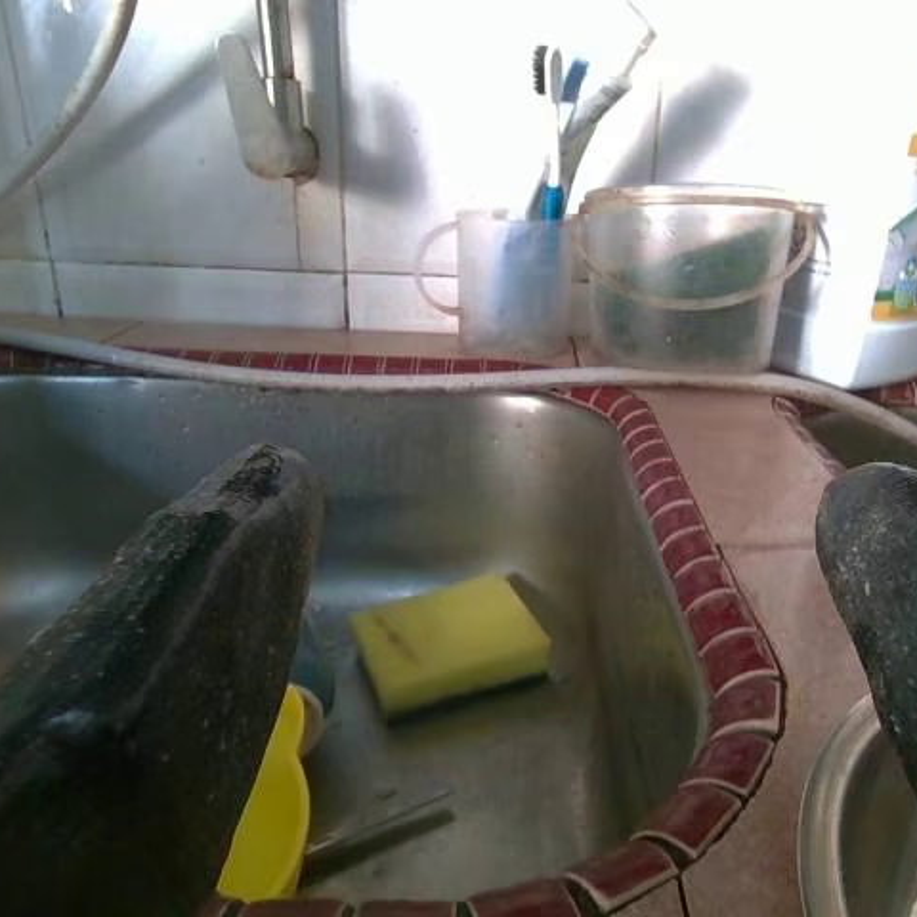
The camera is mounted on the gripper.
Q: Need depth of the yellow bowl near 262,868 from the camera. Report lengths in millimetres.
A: Around 241 mm.
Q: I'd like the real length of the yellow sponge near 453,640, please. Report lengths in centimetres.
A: 9.2 cm or so.
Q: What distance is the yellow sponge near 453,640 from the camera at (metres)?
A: Approximately 0.411 m.
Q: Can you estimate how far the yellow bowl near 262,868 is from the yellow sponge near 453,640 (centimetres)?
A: Roughly 17.9 cm.
